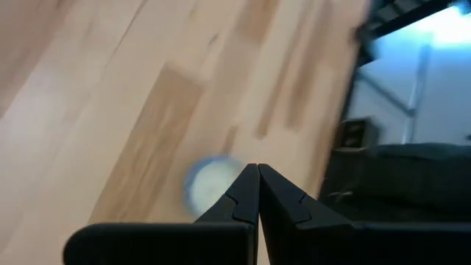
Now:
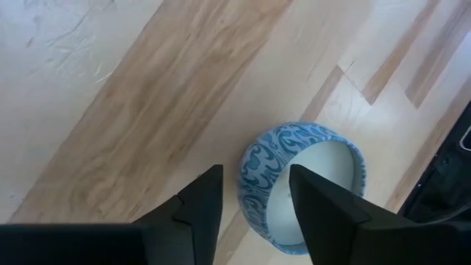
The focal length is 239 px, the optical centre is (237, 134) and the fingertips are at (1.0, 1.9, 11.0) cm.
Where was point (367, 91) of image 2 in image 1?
[257, 133]
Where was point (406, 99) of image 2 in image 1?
[287, 129]
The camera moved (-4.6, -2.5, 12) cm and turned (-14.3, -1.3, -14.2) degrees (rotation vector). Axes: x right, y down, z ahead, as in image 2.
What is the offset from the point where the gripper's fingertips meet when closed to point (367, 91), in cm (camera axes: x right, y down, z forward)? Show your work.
In image 1: (257, 133)
Lens distortion: small
Without the rotation = (257, 133) rotated by (14.3, 1.3, 14.2) degrees = (270, 78)
Parallax in x = 270 - 367 = -97 px
Pixels from centre = 270 - 237 = 33 px
Depth = (focal length · move right - pixels from centre · move ahead) / parallax = (239 · (-4.6) - 33 · 12) / (-97) = (-1099.4 - 396) / (-97) = -1495.4 / (-97) = 15.4 cm
Right of the camera = (x - centre x) · depth / focal length = (367 - 237) · 15.4 / 239 = 8.4 cm
Down from the camera = (y - centre y) · depth / focal length = (91 - 134) · 15.4 / 239 = -2.8 cm
Offset = (right, down, depth) - fingertips = (8.4, -2.8, 15.4) - (1.0, 1.9, 11.0) = (7.4, -4.7, 4.4) cm
If I closed now, would that point be between the fingertips? no
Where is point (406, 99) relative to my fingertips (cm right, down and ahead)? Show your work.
In image 1: (287, 129)
Lens distortion: small
Without the rotation = (287, 129) rotated by (14.3, 1.3, 14.2) degrees = (302, 82)
Parallax in x = 302 - 406 = -104 px
Pixels from centre = 302 - 237 = 65 px
Depth = (focal length · move right - pixels from centre · move ahead) / parallax = (239 · (-4.6) - 65 · 12) / (-104) = (-1099.4 - 780) / (-104) = -1879.4 / (-104) = 18.1 cm
Right of the camera ≈ 13.0 cm
Down from the camera ≈ -2.7 cm
Offset = (right, down, depth) - fingertips = (13.0, -2.7, 18.1) - (1.0, 1.9, 11.0) = (12.0, -4.6, 7.1) cm
If I closed now, would that point be between the fingertips? no
